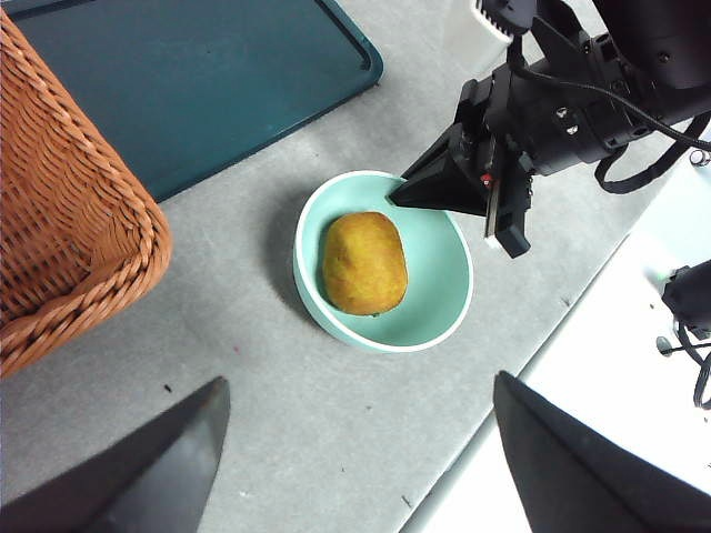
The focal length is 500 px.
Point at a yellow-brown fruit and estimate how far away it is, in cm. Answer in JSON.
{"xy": [363, 263], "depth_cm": 31.2}
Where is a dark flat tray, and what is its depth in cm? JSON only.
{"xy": [201, 78], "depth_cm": 36.4}
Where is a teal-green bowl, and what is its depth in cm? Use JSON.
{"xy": [439, 289], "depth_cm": 34.5}
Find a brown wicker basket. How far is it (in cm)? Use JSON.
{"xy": [56, 200], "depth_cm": 27.7}
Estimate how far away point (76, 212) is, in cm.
27.4
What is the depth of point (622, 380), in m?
0.420
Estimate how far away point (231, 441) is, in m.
0.287
